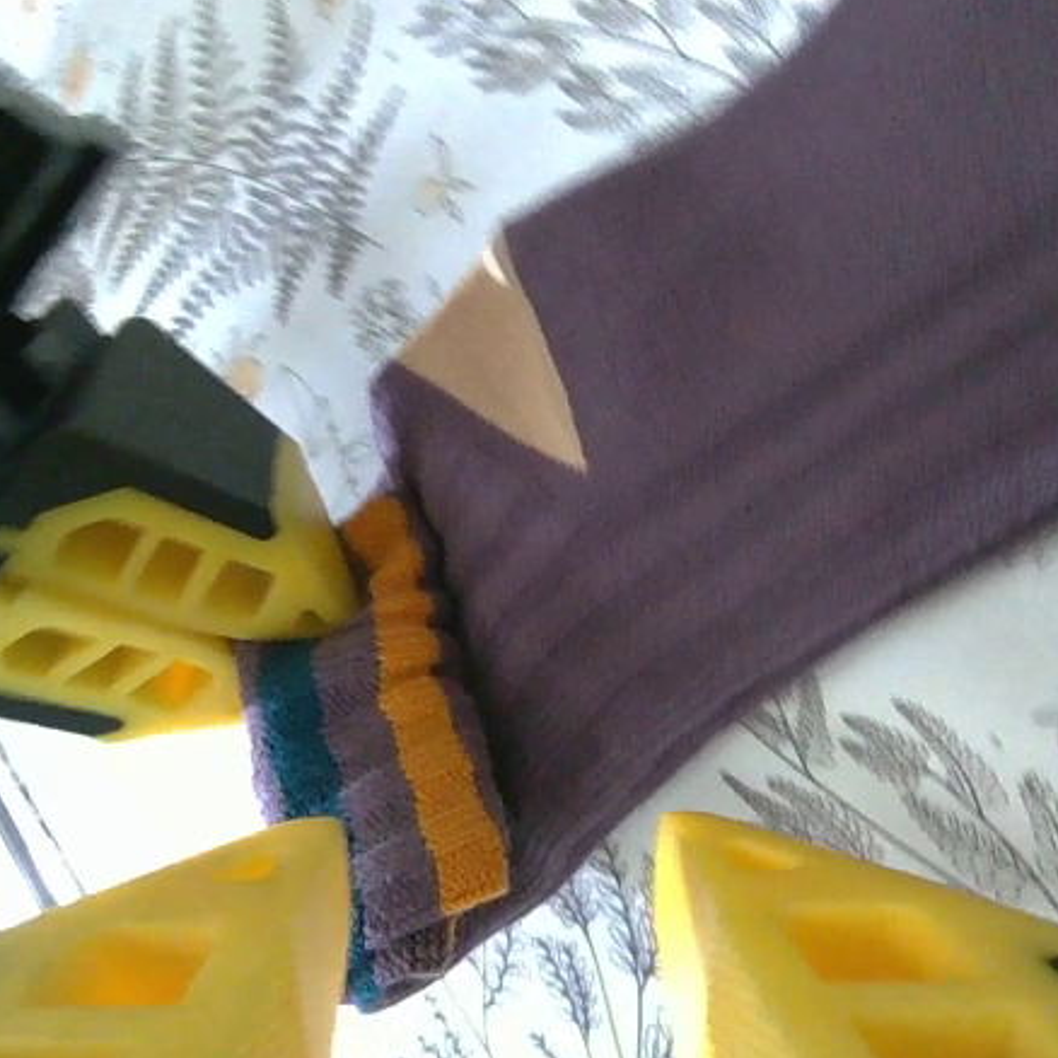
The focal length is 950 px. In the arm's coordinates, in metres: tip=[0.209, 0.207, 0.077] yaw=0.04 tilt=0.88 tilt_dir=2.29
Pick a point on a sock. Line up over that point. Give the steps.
Sock: at (791, 363)
Where the gripper would land: (759, 796)
Error right in the image: about 0.012 m
Error up in the image: about 0.068 m
Image right, in the arm's axes = (cos(yaw), sin(yaw)) = (cos(0.04), sin(0.04)) = (0.999, 0.040)
Image up, in the arm's axes = (-sin(yaw), cos(yaw)) = (-0.040, 0.999)
Move = error right * image right + error up * image up = 0.012 * (0.999, 0.040) + 0.068 * (-0.040, 0.999) = (0.009, 0.068) m
New position = tip + move = (0.209, 0.207) + (0.009, 0.068) = (0.218, 0.275) m
Distance to move = sqrt(0.009^2 + 0.068^2) = 0.069 m
Already lined up (within 0.02 m)? 0.069 >= 0.02, so no
